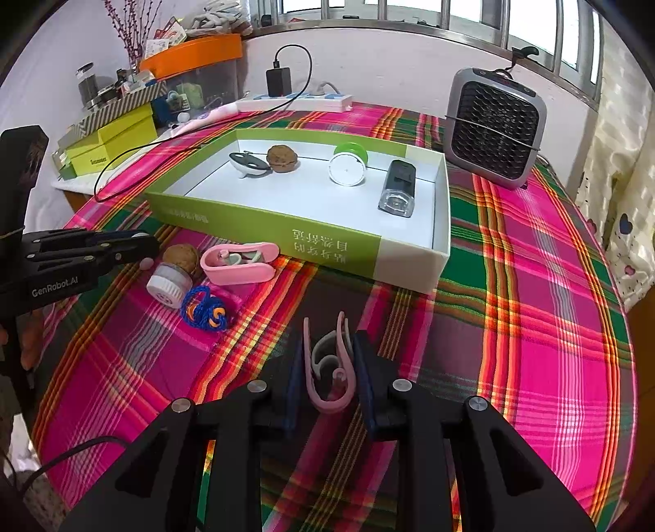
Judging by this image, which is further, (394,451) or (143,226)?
(143,226)

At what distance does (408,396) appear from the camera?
0.227 ft

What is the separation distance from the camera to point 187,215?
17.1 cm

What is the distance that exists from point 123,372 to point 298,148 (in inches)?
10.40

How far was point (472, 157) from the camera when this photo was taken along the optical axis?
23.1cm

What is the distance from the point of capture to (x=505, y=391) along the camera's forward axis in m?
0.103

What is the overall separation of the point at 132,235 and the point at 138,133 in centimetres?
42.1

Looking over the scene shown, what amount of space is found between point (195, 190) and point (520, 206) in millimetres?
357

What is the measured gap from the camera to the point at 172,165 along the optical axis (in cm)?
28.9

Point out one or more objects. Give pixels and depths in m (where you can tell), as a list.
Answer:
- orange-lidded bin (195,54)
- pink clip (330,371): 0.114 m

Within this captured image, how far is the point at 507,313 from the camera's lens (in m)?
0.134

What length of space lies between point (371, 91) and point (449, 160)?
14.35 inches

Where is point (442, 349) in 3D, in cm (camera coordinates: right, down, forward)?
(6.4, 4.1, 12.4)

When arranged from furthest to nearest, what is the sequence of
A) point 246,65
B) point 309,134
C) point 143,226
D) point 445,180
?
1. point 246,65
2. point 309,134
3. point 143,226
4. point 445,180

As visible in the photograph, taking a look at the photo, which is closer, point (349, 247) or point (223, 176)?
point (349, 247)

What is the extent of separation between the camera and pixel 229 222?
0.523ft

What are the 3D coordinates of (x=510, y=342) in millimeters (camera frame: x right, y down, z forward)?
(114, 42, 121)

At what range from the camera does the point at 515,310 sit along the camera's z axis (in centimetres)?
13.5
